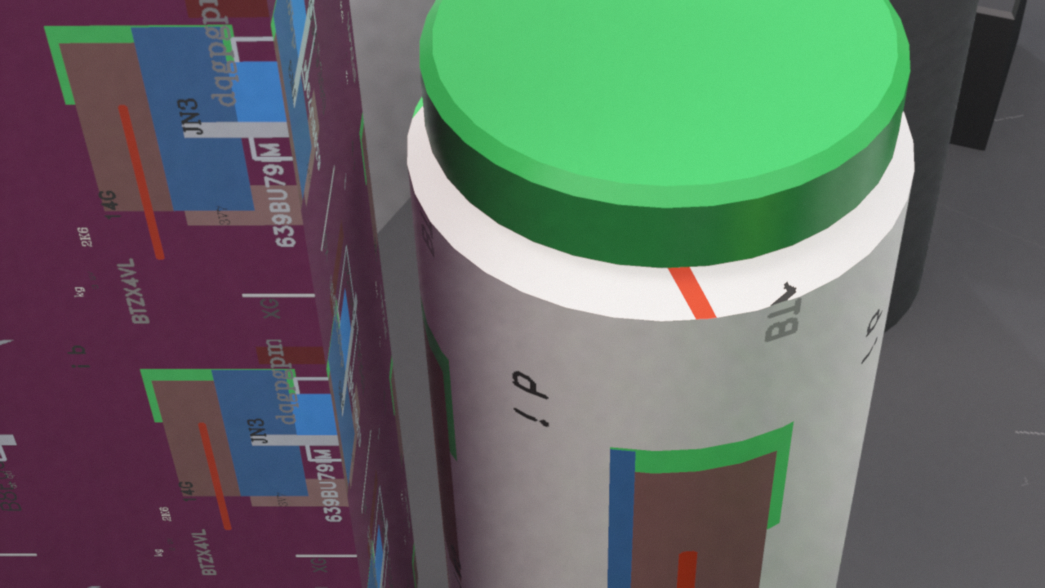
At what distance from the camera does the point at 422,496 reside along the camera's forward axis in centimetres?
37.1

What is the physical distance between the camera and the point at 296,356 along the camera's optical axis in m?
0.23

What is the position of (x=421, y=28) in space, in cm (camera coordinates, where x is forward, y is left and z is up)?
(41.4, 2.5, 6.6)

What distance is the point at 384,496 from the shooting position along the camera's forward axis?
294 millimetres

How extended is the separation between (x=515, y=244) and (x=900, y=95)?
5.7 centimetres

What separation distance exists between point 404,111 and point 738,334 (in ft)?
0.67

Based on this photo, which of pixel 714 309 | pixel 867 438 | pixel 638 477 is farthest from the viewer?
pixel 867 438

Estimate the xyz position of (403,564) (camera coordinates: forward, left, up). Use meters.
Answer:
(0.326, 0.023, -0.053)

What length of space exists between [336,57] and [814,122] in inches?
2.64

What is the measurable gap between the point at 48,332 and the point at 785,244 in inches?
3.91

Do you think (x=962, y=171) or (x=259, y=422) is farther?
(x=962, y=171)

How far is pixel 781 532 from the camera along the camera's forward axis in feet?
0.89

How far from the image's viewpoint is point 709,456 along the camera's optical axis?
25.0 centimetres

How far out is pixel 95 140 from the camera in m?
0.20

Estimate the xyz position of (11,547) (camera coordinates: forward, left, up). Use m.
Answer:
(0.258, 0.078, -0.039)

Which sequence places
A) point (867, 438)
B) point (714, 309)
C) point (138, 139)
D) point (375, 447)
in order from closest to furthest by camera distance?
1. point (138, 139)
2. point (714, 309)
3. point (375, 447)
4. point (867, 438)

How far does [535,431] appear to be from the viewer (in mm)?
253

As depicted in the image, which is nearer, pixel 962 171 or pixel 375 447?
pixel 375 447

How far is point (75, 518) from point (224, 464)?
28 mm

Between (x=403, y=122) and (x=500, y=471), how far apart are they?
174 mm

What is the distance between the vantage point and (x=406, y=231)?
16.99 inches

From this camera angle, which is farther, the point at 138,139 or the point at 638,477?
the point at 638,477

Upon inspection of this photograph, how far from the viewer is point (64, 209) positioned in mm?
207
